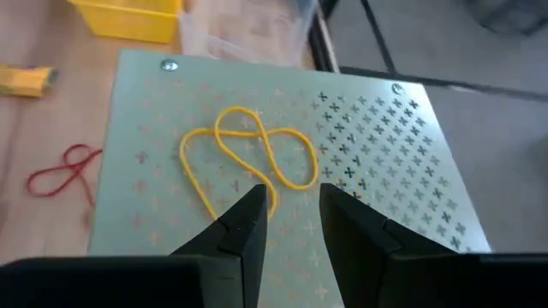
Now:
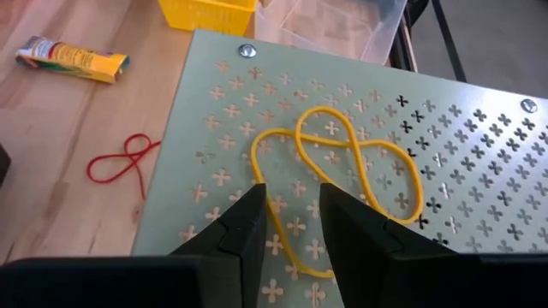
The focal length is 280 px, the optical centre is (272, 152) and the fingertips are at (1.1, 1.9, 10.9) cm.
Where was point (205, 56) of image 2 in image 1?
[135, 74]
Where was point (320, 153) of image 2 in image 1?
[237, 144]
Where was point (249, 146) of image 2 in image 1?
[178, 146]
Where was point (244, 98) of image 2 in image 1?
[170, 107]
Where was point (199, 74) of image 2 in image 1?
[131, 91]
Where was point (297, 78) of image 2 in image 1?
[214, 84]
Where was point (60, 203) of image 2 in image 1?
[3, 221]
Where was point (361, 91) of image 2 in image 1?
[268, 90]
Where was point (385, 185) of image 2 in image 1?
[289, 163]
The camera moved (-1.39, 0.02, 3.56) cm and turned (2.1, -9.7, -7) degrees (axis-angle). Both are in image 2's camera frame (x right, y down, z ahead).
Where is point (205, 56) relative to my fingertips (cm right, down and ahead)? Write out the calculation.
Same point in image 1: (135, 74)
Lens distortion: small
Without the rotation = (135, 74) rotated by (-2.1, 9.7, 7) degrees = (200, 77)
Disparity in y = 77 - 56 = 21 px
Pixels from centre = 77 - 152 = -75 px
Depth = (focal length * move down - pixels from centre * move ahead) / disparity = (280 * 0.02 - (-75) * 3.56) / 21 = (5.6 - (-267)) / 21 = 272.6 / 21 = 13.0 cm
Right of the camera = (x - centre x) * depth / focal length = (205 - 272) * 13.0 / 280 = -3.1 cm
Down from the camera = (y - centre y) * depth / focal length = (56 - 152) * 13.0 / 280 = -4.5 cm
From the fingertips = (right, down, depth) - fingertips = (-3.1, -4.5, 13.0) - (1.1, 1.9, 10.9) = (-4.2, -6.4, 2.1) cm
Is that point where the fingertips would close? no
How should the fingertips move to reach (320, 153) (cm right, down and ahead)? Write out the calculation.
Same point in image 1: (237, 144)
Lens distortion: small
Without the rotation = (237, 144) rotated by (-2.1, 9.7, 7) degrees = (285, 153)
Disparity in x = 285 - 320 = -35 px
Pixels from centre = 285 - 272 = 13 px
Depth = (focal length * move right - pixels from centre * move ahead) / disparity = (280 * (-1.39) - 13 * 3.56) / (-35) = (-389.2 - 46.28) / (-35) = -435.48 / (-35) = 12.4 cm
Right of the camera = (x - centre x) * depth / focal length = (320 - 272) * 12.4 / 280 = 2.1 cm
Down from the camera = (y - centre y) * depth / focal length = (153 - 152) * 12.4 / 280 = 0.0 cm
From the fingertips = (right, down, depth) - fingertips = (2.1, 0.0, 12.4) - (1.1, 1.9, 10.9) = (1.0, -1.9, 1.5) cm
Is that point where the fingertips would close? no
